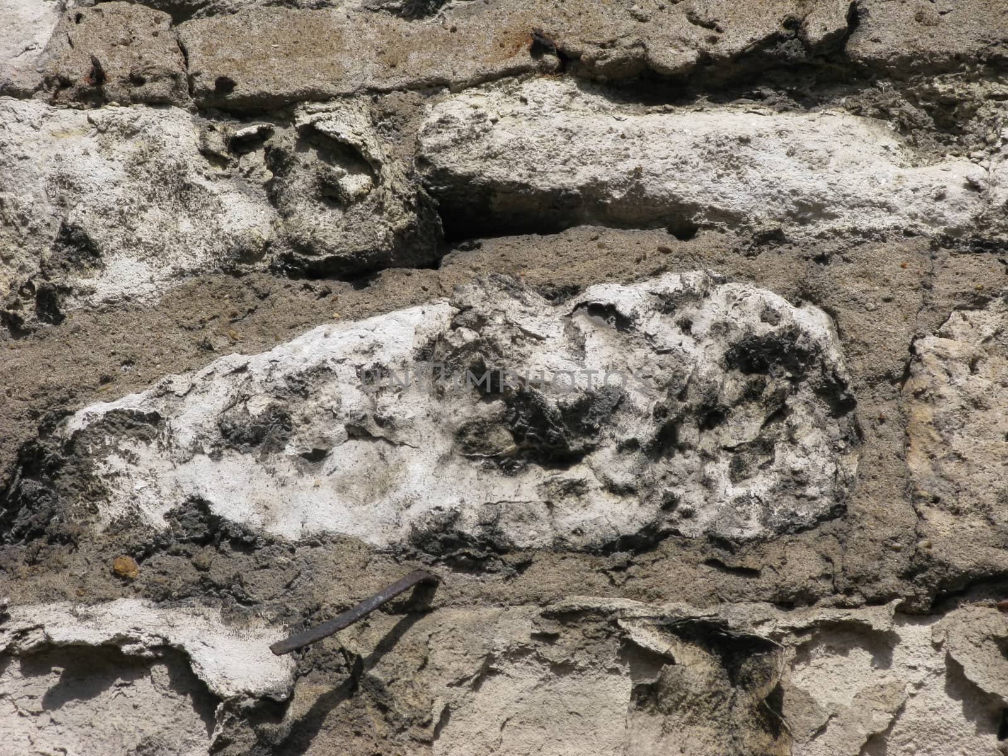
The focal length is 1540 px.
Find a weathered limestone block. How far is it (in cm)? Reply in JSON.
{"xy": [504, 436], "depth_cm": 80.0}
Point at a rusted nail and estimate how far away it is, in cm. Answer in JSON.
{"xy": [352, 614], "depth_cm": 75.5}
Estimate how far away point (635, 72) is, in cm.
87.4
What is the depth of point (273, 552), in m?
0.793
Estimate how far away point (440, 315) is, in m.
0.832
